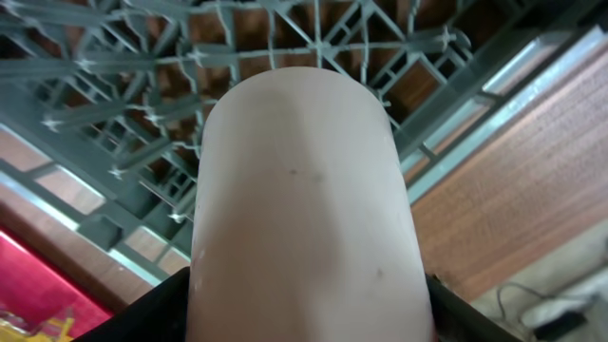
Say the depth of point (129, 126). roughly 0.285 m
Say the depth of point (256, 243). roughly 0.069 m
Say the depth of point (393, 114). roughly 0.281 m
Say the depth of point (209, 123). roughly 0.100 m
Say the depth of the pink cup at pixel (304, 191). roughly 0.073 m
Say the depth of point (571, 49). roughly 0.161 m
